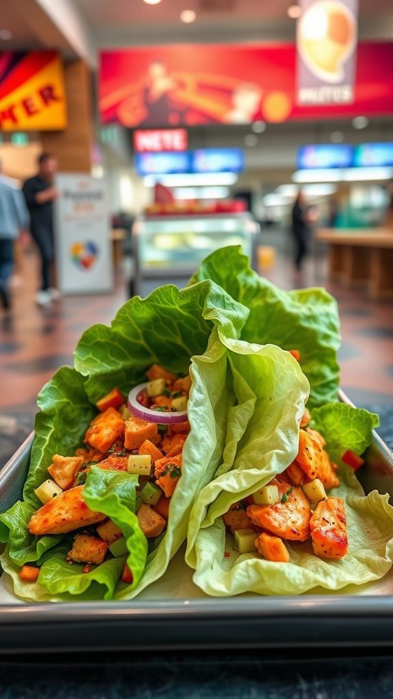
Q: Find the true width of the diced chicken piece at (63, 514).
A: ~2.1 cm
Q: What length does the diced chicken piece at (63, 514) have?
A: ~4.2 cm
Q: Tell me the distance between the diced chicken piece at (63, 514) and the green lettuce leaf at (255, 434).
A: ~12.4 cm
